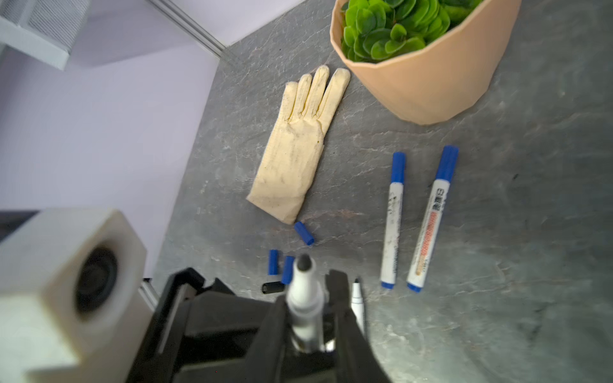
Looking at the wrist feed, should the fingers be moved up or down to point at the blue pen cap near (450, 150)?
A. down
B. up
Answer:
B
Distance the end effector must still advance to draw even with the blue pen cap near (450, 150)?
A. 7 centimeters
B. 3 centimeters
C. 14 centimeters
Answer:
C
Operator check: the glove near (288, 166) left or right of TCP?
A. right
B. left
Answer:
B
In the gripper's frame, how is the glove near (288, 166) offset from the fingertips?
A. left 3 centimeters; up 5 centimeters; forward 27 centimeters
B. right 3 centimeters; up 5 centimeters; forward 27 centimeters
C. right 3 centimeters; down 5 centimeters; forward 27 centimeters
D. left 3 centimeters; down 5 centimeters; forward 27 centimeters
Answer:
D
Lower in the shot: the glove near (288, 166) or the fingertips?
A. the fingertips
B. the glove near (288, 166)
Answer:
A
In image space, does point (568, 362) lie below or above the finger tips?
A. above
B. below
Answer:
B
